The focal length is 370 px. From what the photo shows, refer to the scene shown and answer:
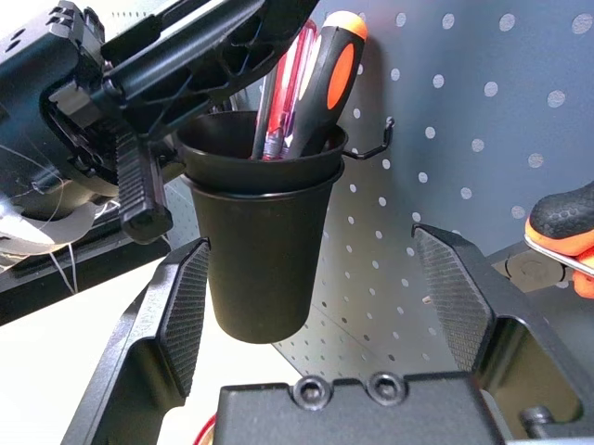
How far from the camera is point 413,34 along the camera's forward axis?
198 mm

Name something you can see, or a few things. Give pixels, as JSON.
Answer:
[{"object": "cup", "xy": [260, 250]}]

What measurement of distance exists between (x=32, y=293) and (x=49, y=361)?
0.34m

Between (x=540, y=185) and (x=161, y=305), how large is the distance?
17.6cm

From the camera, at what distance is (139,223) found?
0.391 feet

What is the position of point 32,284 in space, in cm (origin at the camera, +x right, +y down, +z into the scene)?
(-49.7, 11.6, 69.1)

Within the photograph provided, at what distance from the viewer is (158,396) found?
0.289ft

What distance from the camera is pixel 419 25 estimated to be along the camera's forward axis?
195 millimetres

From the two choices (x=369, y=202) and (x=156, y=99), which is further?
(x=369, y=202)

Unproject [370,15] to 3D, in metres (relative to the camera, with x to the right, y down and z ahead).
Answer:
(0.046, -0.122, 0.211)

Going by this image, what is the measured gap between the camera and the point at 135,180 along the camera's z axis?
0.13 m

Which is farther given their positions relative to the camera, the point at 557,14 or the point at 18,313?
the point at 18,313

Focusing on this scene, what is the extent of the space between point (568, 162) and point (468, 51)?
0.07 m

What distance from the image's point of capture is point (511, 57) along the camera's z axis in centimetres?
16.6

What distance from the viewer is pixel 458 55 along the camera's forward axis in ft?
0.60

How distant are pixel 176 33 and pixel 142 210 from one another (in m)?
0.07

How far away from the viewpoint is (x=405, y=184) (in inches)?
8.97
